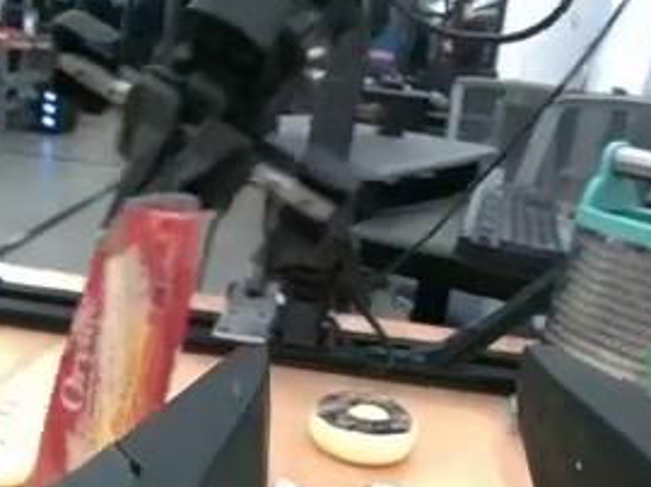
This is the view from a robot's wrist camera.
To bring the camera into contact with one of the brown-iced donut or the red snack packet @ [133, 309], which needs less travel? Answer in JSON.
=> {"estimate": "the red snack packet"}
In a NumPy image array indexed as img[row, col] with row 0 at the top, is the row index of the brown-iced donut smaller than that of the red snack packet @ [133, 309]? Answer in JSON.
=> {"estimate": "no"}
Would moving the brown-iced donut a bit to the right, as the camera sees it, bring it sideways closer to the red snack packet @ [133, 309]? Answer in JSON.
=> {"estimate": "no"}
To move the teal grater farther from the frame's centre, would a right or left pan of the camera help? Answer in JSON.
=> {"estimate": "left"}
Is the pixel column number of the red snack packet @ [133, 309] higher than that of the image's centre column? Answer in JSON.
=> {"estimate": "no"}
If you walked around to the far side and faced the camera, would the brown-iced donut be on your left or right relative to the teal grater? Answer in JSON.
=> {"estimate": "right"}
